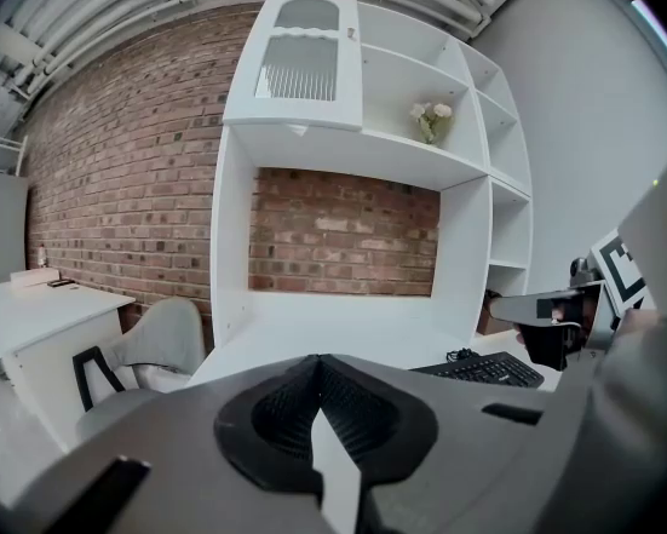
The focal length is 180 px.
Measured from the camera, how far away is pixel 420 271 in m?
0.77

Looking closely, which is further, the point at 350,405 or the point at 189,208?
the point at 189,208

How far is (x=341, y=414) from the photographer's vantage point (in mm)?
80

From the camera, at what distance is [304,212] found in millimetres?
651

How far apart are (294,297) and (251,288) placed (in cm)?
18.8

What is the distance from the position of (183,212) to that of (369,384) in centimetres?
82.3

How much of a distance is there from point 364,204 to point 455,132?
1.402 feet

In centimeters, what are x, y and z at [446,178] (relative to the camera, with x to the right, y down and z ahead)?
(37.4, -28.7, 52.5)

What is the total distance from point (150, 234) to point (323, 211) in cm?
73.5

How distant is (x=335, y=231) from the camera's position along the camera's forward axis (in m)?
0.68

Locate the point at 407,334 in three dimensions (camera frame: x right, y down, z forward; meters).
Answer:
(0.232, 0.210, 0.539)

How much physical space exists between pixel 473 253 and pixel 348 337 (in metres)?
0.46

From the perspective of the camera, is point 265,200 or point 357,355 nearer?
point 357,355

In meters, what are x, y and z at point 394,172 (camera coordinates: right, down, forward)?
(0.201, -0.306, 0.551)

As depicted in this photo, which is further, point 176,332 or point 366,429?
point 176,332

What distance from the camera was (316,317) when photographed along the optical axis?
2.047ft

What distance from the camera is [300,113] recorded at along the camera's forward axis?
306 millimetres

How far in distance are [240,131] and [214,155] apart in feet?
1.19

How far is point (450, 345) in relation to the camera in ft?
1.54

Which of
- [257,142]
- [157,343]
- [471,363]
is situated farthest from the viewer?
[157,343]

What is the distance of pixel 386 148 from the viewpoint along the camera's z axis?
1.327ft

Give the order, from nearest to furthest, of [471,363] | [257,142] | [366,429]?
[366,429]
[471,363]
[257,142]

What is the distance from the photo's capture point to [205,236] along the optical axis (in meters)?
0.60
